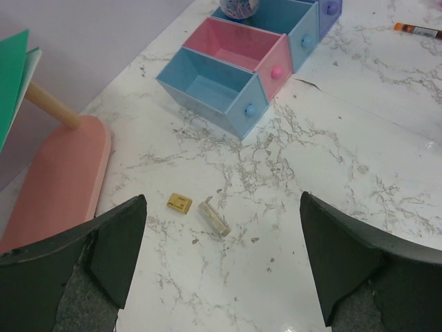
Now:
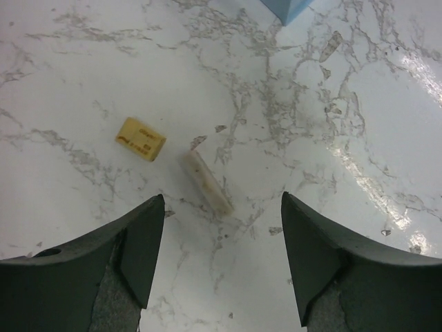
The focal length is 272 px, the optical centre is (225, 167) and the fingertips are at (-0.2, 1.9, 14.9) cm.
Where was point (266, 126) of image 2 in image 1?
[242, 185]
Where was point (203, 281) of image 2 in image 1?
[217, 278]
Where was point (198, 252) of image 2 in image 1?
[213, 261]
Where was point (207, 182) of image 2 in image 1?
[211, 215]
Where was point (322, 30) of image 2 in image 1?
[263, 134]
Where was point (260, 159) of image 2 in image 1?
[241, 202]
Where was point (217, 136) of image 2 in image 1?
[218, 195]
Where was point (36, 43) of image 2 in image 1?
[131, 170]
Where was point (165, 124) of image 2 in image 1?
[191, 193]
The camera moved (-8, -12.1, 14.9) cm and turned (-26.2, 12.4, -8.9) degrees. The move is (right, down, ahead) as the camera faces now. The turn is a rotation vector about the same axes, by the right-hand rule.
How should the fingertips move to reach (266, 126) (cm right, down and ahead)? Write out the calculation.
Same point in image 1: (242, 185)
Lens distortion: small
Without the rotation = (242, 185) rotated by (26.2, -12.4, 8.9) degrees = (188, 52)
Parallax in x = 188 - 266 = -78 px
Pixels from centre = 188 - 225 = -37 px
Depth = (focal length * move right - pixels from centre * move ahead) / parallax = (272 * (-8) - (-37) * 14.9) / (-78) = (-2176 - (-551.3)) / (-78) = -1624.7 / (-78) = 20.8 cm
Right of the camera = (x - centre x) * depth / focal length = (266 - 225) * 20.8 / 272 = 3.1 cm
Down from the camera = (y - centre y) * depth / focal length = (126 - 167) * 20.8 / 272 = -3.1 cm
Offset = (right, down, depth) - fingertips = (3.1, -3.1, 20.8) - (-0.2, 1.9, 14.9) = (3.3, -5.0, 5.9) cm
Between the fingers? no
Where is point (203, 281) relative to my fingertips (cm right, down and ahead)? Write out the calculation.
Same point in image 1: (217, 278)
Lens distortion: small
Without the rotation = (217, 278) rotated by (26.2, -12.4, 8.9) degrees = (152, 142)
Parallax in y = 142 - 281 = -139 px
Pixels from centre = 142 - 167 = -25 px
Depth = (focal length * move down - pixels from centre * move ahead) / parallax = (272 * (-12.1) - (-25) * 14.9) / (-139) = (-3291.2 - (-372.5)) / (-139) = -2918.7 / (-139) = 21.0 cm
Right of the camera = (x - centre x) * depth / focal length = (203 - 225) * 21.0 / 272 = -1.7 cm
Down from the camera = (y - centre y) * depth / focal length = (281 - 167) * 21.0 / 272 = 8.8 cm
Offset = (right, down, depth) - fingertips = (-1.7, 8.8, 21.0) - (-0.2, 1.9, 14.9) = (-1.5, 6.9, 6.1) cm
Between the fingers? no
